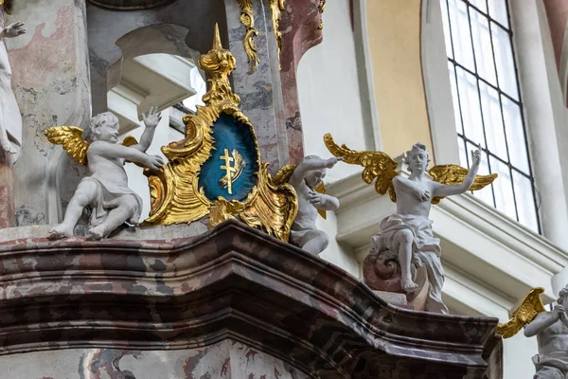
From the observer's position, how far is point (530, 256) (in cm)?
1670

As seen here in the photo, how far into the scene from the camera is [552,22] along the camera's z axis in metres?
19.4

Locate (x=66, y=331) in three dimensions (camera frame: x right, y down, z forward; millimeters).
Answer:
(-1133, 738, 9328)

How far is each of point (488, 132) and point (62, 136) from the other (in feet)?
29.3

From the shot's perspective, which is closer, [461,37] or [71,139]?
[71,139]

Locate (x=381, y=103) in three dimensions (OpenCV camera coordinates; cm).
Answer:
(92, -81, 1692)

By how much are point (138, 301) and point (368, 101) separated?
24.9 feet

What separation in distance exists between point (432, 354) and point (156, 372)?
1800mm

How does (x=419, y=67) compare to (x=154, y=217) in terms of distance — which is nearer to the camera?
(x=154, y=217)

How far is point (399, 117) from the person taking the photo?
56.0 feet

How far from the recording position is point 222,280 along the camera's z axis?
30.6 feet

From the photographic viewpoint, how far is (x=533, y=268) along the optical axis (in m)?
16.8

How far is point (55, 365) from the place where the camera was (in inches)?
365

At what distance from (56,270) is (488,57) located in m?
10.6

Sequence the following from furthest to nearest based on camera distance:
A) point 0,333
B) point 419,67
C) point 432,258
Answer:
point 419,67, point 432,258, point 0,333

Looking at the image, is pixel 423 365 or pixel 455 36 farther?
pixel 455 36

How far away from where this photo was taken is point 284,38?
12.0 m

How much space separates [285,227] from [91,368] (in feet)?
5.84

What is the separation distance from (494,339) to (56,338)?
2771 millimetres

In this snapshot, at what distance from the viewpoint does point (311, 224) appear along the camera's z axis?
35.3ft

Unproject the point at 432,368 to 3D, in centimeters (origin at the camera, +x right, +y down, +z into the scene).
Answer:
(86, 103, 1033)

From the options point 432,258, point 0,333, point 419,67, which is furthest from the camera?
point 419,67

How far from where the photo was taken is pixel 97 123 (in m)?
10.3
